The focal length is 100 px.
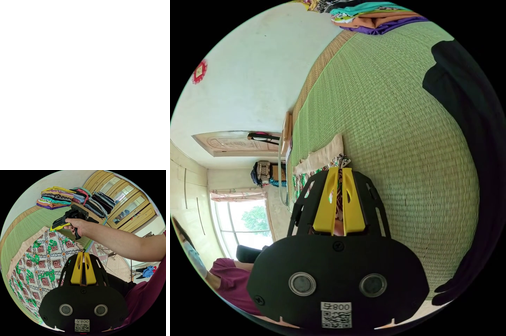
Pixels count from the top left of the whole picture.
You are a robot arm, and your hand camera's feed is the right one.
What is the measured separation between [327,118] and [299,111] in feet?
1.596

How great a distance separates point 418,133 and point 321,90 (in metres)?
0.437

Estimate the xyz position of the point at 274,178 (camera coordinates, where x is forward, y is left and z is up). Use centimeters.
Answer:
(224.2, 171.3, -20.6)

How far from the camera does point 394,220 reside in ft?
0.434

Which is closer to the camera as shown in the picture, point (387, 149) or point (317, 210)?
point (317, 210)

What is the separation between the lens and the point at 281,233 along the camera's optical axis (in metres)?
2.568

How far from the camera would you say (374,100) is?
159 millimetres

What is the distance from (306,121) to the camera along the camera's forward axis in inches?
19.21

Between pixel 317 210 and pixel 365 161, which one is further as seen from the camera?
pixel 365 161

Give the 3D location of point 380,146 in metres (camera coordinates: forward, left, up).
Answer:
(0.158, -0.071, 0.044)

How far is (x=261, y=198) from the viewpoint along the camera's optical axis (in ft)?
7.865

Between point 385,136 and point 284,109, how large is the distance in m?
1.147

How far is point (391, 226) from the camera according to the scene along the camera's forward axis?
0.442 feet

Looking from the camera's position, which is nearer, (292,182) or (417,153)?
(417,153)

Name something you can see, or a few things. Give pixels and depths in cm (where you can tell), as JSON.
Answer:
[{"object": "black garment", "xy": [467, 105]}, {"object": "floral t-shirt", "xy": [320, 157], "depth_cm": 30.8}]

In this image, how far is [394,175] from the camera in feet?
0.451

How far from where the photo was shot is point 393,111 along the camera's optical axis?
13.2 cm

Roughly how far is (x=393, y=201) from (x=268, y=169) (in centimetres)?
266.9
